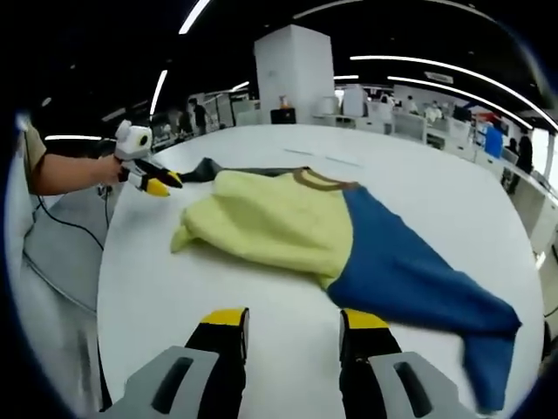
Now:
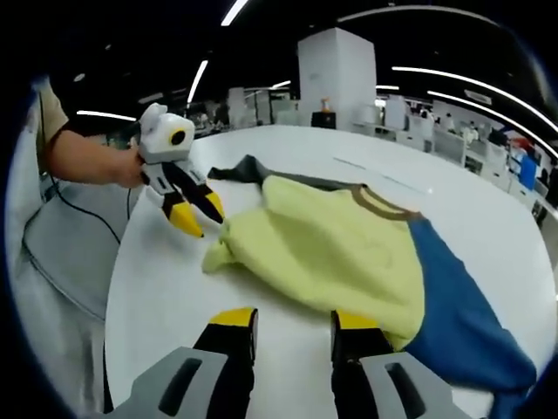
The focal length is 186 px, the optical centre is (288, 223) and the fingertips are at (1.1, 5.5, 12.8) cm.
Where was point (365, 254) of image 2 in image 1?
[298, 218]
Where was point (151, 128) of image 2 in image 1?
[125, 137]
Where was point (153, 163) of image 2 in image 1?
[129, 160]
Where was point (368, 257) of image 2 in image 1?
[300, 220]
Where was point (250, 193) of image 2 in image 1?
[207, 189]
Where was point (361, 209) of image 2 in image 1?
[300, 186]
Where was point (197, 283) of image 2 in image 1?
[167, 260]
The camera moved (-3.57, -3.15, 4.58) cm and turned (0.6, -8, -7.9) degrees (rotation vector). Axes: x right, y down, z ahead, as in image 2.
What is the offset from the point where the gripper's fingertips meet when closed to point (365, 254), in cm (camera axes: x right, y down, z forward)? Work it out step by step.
Same point in image 1: (298, 218)
Lens distortion: too large to triangulate
Estimated depth ≈ 16.1 cm
Right of the camera ≈ 7.2 cm
Down from the camera ≈ 2.8 cm
From the fingertips = (right, down, depth) - fingertips = (7.2, 2.8, 16.1) - (1.1, 5.5, 12.8) = (6.1, -2.7, 3.3) cm
Between the fingers? no
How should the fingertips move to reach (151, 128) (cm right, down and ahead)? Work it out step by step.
Same point in image 1: (125, 137)
Lens distortion: too large to triangulate
Estimated depth ≈ 17.1 cm
Right of the camera ≈ -18.2 cm
Down from the camera ≈ -12.6 cm
From the fingertips = (right, down, depth) - fingertips = (-18.2, -12.6, 17.1) - (1.1, 5.5, 12.8) = (-19.3, -18.1, 4.3) cm
Between the fingers? no
